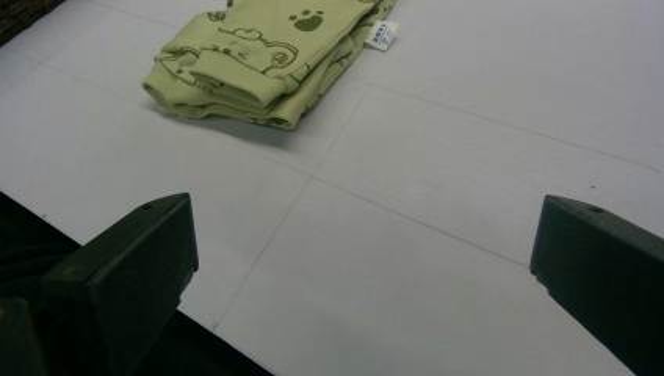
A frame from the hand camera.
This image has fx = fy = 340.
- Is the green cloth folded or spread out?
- Folded
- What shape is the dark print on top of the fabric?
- The dark print is shaped like a paw print.
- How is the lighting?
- The lighting is rather dim, with a soft shadow beside the cloth.
- What is the distance between the camera and the small white label at (381,33) in centimetres?
- 27.9 cm
